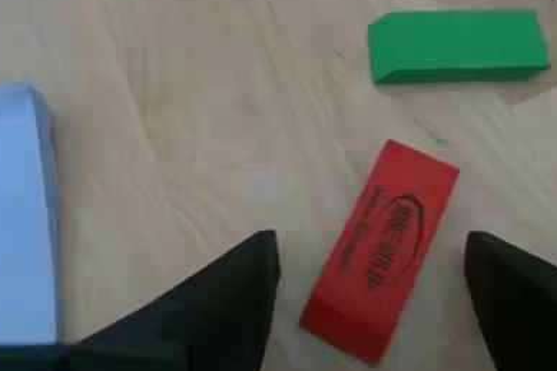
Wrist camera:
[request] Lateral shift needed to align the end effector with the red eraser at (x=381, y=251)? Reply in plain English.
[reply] About 0.3 cm right.
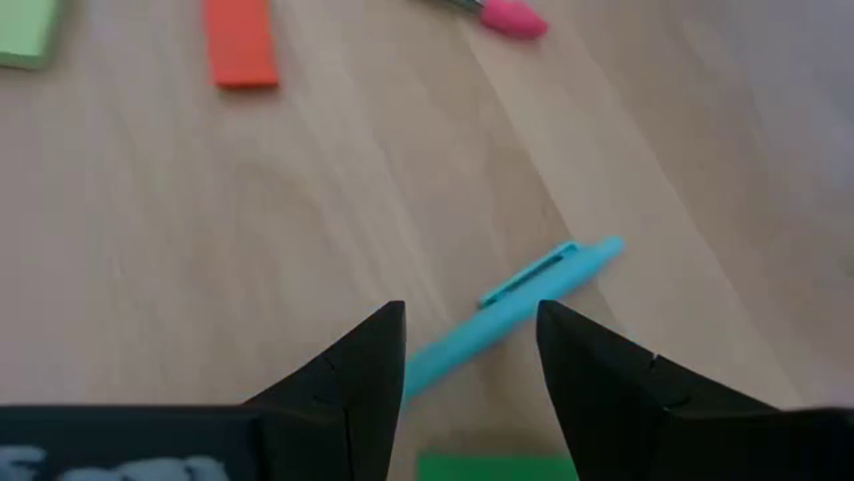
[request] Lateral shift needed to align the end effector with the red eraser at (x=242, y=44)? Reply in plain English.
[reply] About 7.2 cm left.
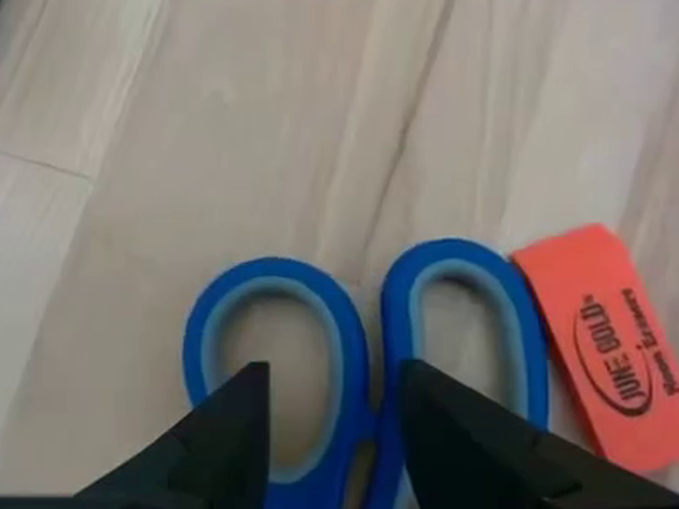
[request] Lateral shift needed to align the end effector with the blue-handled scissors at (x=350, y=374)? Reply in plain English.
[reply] About 0.4 cm right.
